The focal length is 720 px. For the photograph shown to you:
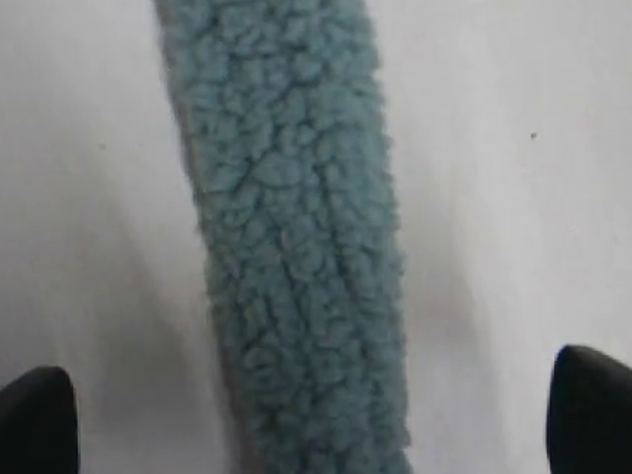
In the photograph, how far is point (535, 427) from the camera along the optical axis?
0.514 feet

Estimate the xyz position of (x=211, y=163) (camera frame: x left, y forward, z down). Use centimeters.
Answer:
(1.7, 11.9, -1.2)

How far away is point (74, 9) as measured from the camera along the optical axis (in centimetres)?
11.8

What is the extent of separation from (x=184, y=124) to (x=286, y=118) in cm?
2.0

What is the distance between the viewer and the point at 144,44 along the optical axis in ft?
0.397

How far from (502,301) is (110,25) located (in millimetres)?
92

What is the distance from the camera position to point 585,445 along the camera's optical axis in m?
0.108

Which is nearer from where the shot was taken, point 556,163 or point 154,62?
point 154,62

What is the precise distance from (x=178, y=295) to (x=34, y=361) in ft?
0.089

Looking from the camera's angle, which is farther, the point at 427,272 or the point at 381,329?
the point at 427,272

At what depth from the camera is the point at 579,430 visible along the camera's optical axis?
0.110 m

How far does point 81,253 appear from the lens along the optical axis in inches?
4.86

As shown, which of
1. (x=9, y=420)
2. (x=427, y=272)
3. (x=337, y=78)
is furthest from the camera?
(x=427, y=272)

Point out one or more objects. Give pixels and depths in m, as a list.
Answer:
- scarf strip (298, 270): 0.120 m

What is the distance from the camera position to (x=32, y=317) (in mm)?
123

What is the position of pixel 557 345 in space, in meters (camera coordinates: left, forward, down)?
(-0.051, 0.155, 0.023)

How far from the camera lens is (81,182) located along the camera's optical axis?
12.1cm
